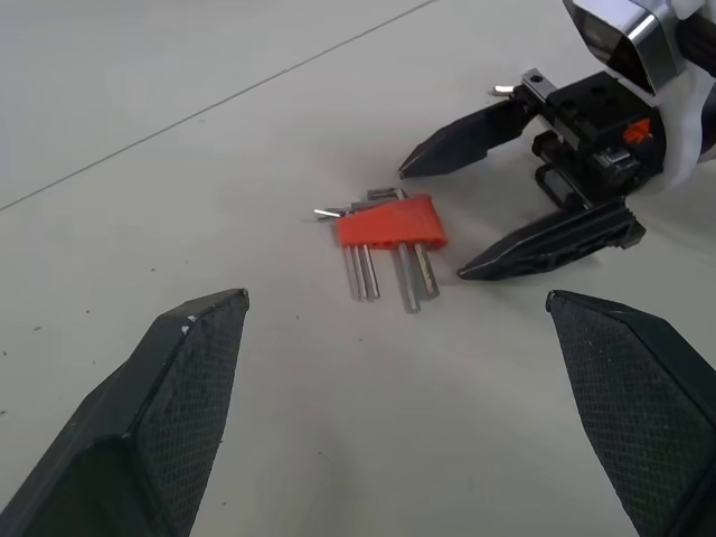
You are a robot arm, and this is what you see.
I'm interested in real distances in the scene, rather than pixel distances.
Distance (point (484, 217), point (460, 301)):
5.5 cm.
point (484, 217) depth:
22.6 cm.
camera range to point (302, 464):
13.8 cm.
